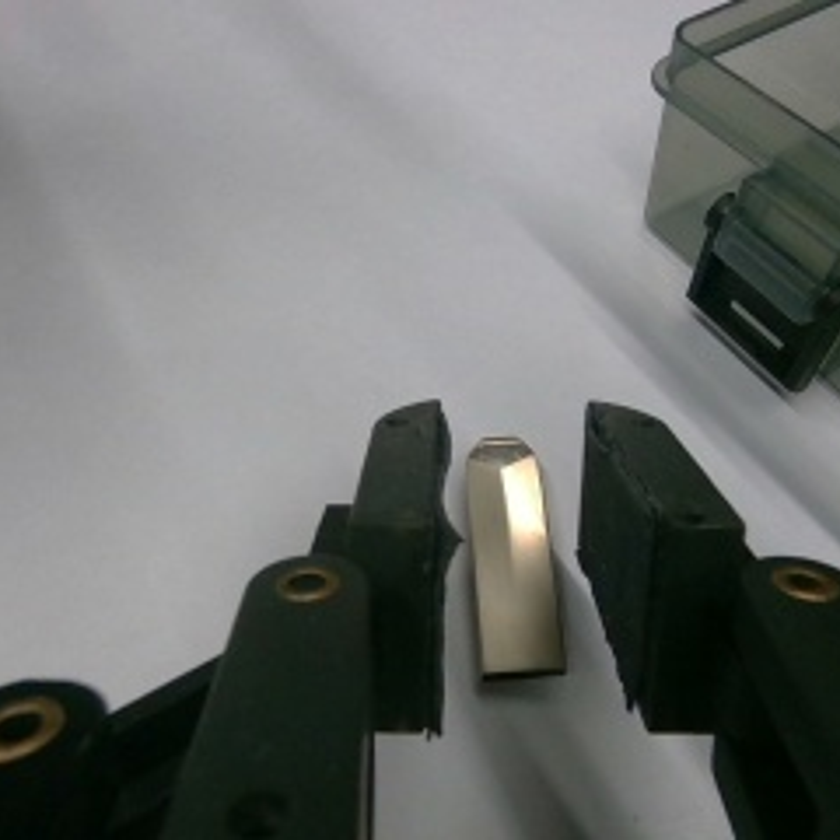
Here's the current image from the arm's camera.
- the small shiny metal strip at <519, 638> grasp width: 1 cm
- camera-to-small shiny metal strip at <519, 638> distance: 11 cm
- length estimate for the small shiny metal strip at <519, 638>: 4 cm
